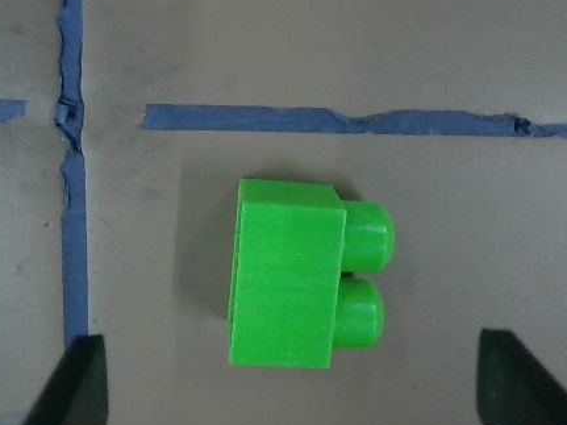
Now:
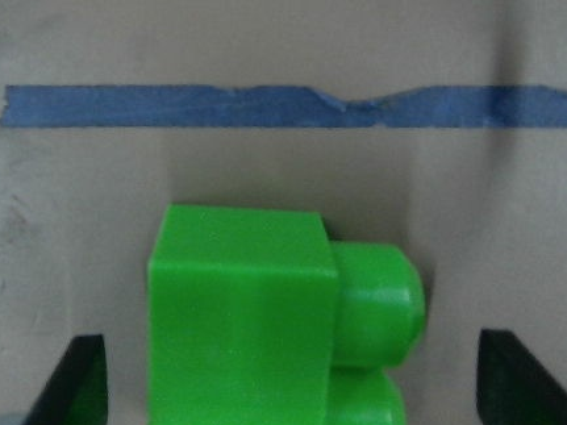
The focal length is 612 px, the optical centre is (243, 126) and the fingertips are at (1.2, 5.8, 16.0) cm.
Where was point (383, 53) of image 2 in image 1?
[371, 90]
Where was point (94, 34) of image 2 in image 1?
[202, 75]
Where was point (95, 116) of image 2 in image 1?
[199, 123]
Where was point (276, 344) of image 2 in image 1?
[310, 253]
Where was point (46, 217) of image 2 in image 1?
[164, 186]
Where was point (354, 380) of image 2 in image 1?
[352, 285]
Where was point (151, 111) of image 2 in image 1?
[233, 121]
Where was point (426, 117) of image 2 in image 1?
[396, 128]
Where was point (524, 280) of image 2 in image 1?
[454, 229]
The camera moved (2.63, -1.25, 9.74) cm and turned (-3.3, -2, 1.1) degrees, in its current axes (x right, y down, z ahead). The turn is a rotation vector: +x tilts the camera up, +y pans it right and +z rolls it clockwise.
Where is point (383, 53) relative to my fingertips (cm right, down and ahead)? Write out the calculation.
Match in image 1: (371, 90)
Lens distortion: small
With the camera's turn undone = (371, 90) rotated by (3.3, 2, -1.1) degrees = (393, 51)
Parallax in x = 393 − 383 = 10 px
Pixels from centre = 393 − 243 = 150 px
Depth = (focal length × move right − pixels from centre × move ahead) / parallax = (612 × 2.63 − 150 × 9.74) / 10 = (1609.56 − 1461) / 10 = 148.56 / 10 = 14.9 cm
Right of the camera = (x − centre x) × depth / focal length = (383 − 243) × 14.9 / 612 = 3.4 cm
Down from the camera = (y − centre y) × depth / focal length = (53 − 126) × 14.9 / 612 = -1.8 cm
Offset = (right, down, depth) − fingertips = (3.4, -1.8, 14.9) − (1.2, 5.8, 16.0) = (2.2, -7.6, -1.1) cm
Would the fingertips close on that exact spot? no
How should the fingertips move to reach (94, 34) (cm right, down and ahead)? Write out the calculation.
Match in image 1: (202, 75)
Lens distortion: small
With the camera's turn undone = (202, 75) rotated by (3.3, 2, -1.1) degrees = (222, 40)
Parallax in x = 222 − 94 = 128 px
Pixels from centre = 222 − 243 = -21 px
Depth = (focal length × move right − pixels from centre × move ahead) / parallax = (612 × 2.63 − (-21) × 9.74) / 128 = (1609.56 − (-204.54)) / 128 = 1814.1 / 128 = 14.2 cm
Right of the camera = (x − centre x) × depth / focal length = (94 − 243) × 14.2 / 612 = -3.5 cm
Down from the camera = (y − centre y) × depth / focal length = (34 − 126) × 14.2 / 612 = -2.1 cm
Offset = (right, down, depth) − fingertips = (-3.5, -2.1, 14.2) − (1.2, 5.8, 16.0) = (-4.7, -7.9, -1.8) cm
Would the fingertips close on that exact spot? no
